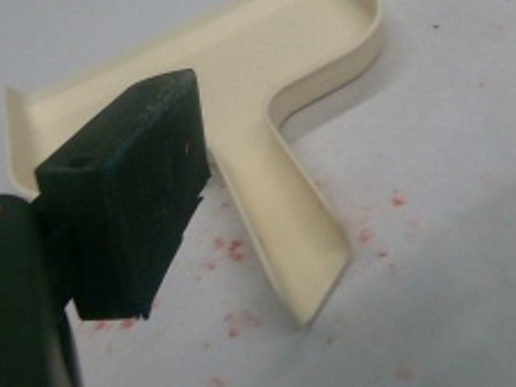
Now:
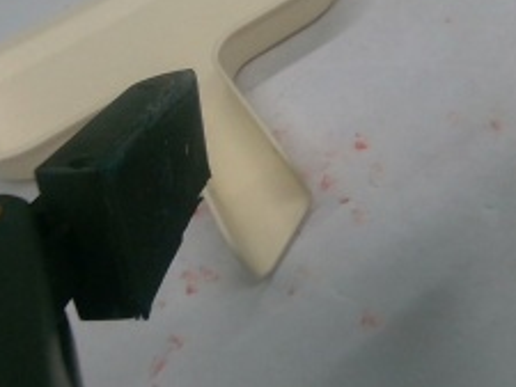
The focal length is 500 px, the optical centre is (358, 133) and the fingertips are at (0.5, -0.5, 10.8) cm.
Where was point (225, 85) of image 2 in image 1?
[271, 135]
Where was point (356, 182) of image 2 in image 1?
[393, 237]
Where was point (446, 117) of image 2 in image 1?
[479, 179]
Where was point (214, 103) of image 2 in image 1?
[259, 150]
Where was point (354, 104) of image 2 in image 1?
[392, 160]
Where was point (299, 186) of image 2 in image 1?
[339, 238]
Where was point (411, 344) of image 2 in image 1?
out of view
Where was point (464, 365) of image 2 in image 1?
out of view
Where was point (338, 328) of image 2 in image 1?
[374, 380]
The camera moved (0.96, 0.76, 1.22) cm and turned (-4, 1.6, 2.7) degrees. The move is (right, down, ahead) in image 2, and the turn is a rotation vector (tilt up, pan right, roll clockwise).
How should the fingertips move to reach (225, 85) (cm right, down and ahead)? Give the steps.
Same point in image 1: (271, 135)
Lens distortion: small
Corrected for the turn = (271, 135) rotated by (4, -1.6, -2.7) degrees = (256, 104)
Parallax in x = 256 - 225 = 31 px
Pixels from centre = 256 - 358 = -102 px
Depth = (focal length · move right - pixels from centre · move ahead) / parallax = (500 · 0.96 - (-102) · 1.22) / 31 = (480 - (-124.44)) / 31 = 604.44 / 31 = 19.5 cm
Right of the camera = (x - centre x) · depth / focal length = (225 - 358) · 19.5 / 500 = -5.2 cm
Down from the camera = (y - centre y) · depth / focal length = (85 - 133) · 19.5 / 500 = -1.9 cm
Offset = (right, down, depth) - fingertips = (-5.2, -1.9, 19.5) - (0.5, -0.5, 10.8) = (-5.7, -1.4, 8.7) cm
Would closing now pinch that exact spot? no
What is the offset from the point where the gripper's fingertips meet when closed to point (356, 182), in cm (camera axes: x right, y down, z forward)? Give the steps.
Same point in image 1: (393, 237)
Lens distortion: small
Corrected for the turn = (393, 237) rotated by (4, -1.6, -2.7) degrees = (383, 200)
Parallax in x = 383 - 356 = 27 px
Pixels from centre = 383 - 358 = 25 px
Depth = (focal length · move right - pixels from centre · move ahead) / parallax = (500 · 0.96 - 25 · 1.22) / 27 = (480 - 30.5) / 27 = 449.5 / 27 = 16.6 cm
Right of the camera = (x - centre x) · depth / focal length = (356 - 358) · 16.6 / 500 = -0.1 cm
Down from the camera = (y - centre y) · depth / focal length = (182 - 133) · 16.6 / 500 = 1.6 cm
Offset = (right, down, depth) - fingertips = (-0.1, 1.6, 16.6) - (0.5, -0.5, 10.8) = (-0.6, 2.1, 5.8) cm
Would closing now pinch that exact spot? no
